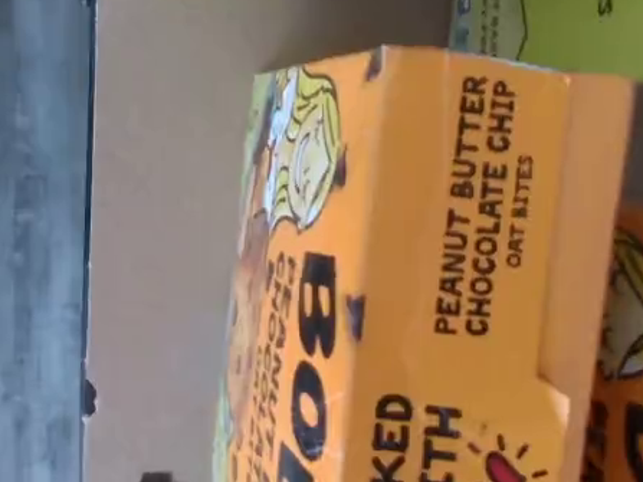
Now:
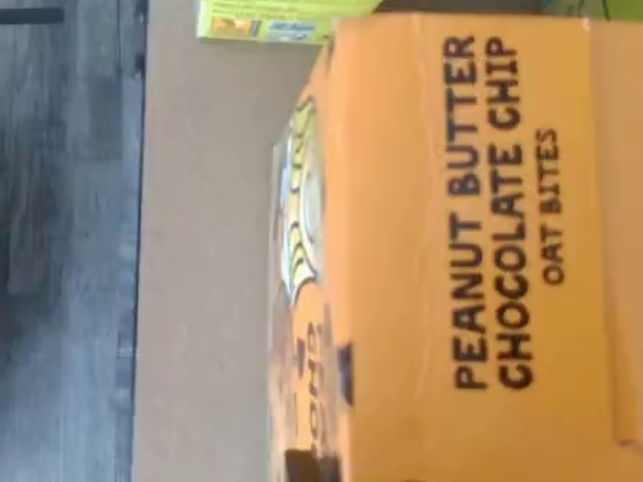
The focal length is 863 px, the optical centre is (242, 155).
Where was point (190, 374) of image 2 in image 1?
[140, 282]
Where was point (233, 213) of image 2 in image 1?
[179, 139]
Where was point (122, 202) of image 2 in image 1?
[15, 70]
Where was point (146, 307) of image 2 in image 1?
[99, 223]
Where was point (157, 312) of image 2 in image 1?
[110, 228]
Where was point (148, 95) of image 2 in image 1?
[99, 27]
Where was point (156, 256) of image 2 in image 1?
[108, 178]
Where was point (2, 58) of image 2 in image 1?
out of view
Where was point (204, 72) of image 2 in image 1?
[153, 6]
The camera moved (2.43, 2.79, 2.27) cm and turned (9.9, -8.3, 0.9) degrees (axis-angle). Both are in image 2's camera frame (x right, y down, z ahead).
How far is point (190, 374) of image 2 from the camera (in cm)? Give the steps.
Match in image 1: (140, 282)
Lens distortion: small
Without the rotation = (140, 282) rotated by (-9.9, 8.3, -0.9) degrees = (267, 439)
Parallax in x = 267 − 190 = 77 px
Pixels from centre = 267 − 242 = 25 px
Depth = (focal length × move right − pixels from centre × move ahead) ÷ parallax = (863 × 2.43 − 25 × 2.27) ÷ 77 = (2097.09 − 56.75) ÷ 77 = 2040.34 ÷ 77 = 26.5 cm
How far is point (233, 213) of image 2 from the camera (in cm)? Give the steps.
Match in image 1: (179, 139)
Lens distortion: small
Without the rotation = (179, 139) rotated by (-9.9, 8.3, -0.9) degrees = (305, 289)
Parallax in y = 289 − 213 = 76 px
Pixels from centre = 289 − 155 = 134 px
Depth = (focal length × move down − pixels from centre × move ahead) ÷ parallax = (863 × 2.79 − 134 × 2.27) ÷ 76 = (2407.77 − 304.18) ÷ 76 = 2103.59 ÷ 76 = 27.7 cm
